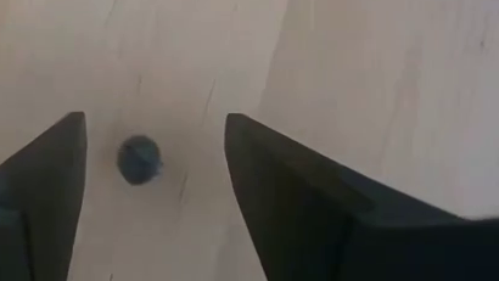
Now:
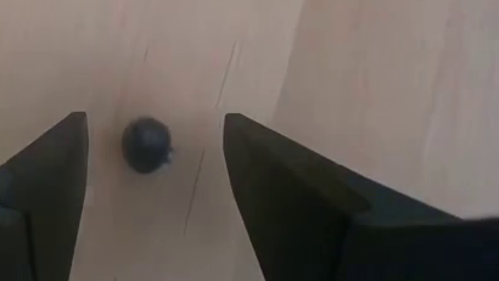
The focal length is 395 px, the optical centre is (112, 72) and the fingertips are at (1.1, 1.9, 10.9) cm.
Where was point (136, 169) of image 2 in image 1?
[129, 181]
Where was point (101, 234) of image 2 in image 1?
[99, 236]
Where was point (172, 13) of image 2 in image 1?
[163, 42]
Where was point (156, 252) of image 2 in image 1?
[147, 252]
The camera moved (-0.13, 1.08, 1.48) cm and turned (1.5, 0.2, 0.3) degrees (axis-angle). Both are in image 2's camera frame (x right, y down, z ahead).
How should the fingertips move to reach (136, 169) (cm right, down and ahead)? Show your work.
In image 1: (129, 181)
Lens distortion: small
Corrected for the turn = (129, 181) rotated by (-1.5, -0.2, -0.3) degrees = (128, 192)
Shift in y = 192 - 169 = 23 px
Pixels from centre = 192 - 72 = 120 px
Depth = (focal length * move down - pixels from centre * move ahead) / shift = (395 * 1.08 - 120 * 1.48) / 23 = (426.6 - 177.6) / 23 = 249 / 23 = 10.8 cm
Right of the camera = (x - centre x) * depth / focal length = (136 - 112) * 10.8 / 395 = 0.7 cm
Down from the camera = (y - centre y) * depth / focal length = (169 - 72) * 10.8 / 395 = 2.7 cm
Offset = (right, down, depth) - fingertips = (0.7, 2.7, 10.8) - (1.1, 1.9, 10.9) = (-0.4, 0.8, -0.1) cm
Between the fingers? yes
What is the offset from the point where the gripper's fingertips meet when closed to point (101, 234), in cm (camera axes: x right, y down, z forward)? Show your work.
In image 1: (99, 236)
Lens distortion: small
Corrected for the turn = (99, 236) rotated by (-1.5, -0.2, -0.3) degrees = (98, 248)
Shift in y = 248 - 234 = 14 px
Pixels from centre = 248 - 72 = 176 px
Depth = (focal length * move down - pixels from centre * move ahead) / shift = (395 * 1.08 - 176 * 1.48) / 14 = (426.6 - 260.48) / 14 = 166.12 / 14 = 11.9 cm
Right of the camera = (x - centre x) * depth / focal length = (101 - 112) * 11.9 / 395 = -0.3 cm
Down from the camera = (y - centre y) * depth / focal length = (234 - 72) * 11.9 / 395 = 4.9 cm
Offset = (right, down, depth) - fingertips = (-0.3, 4.9, 11.9) - (1.1, 1.9, 10.9) = (-1.4, 3.0, 1.0) cm
Between the fingers? no
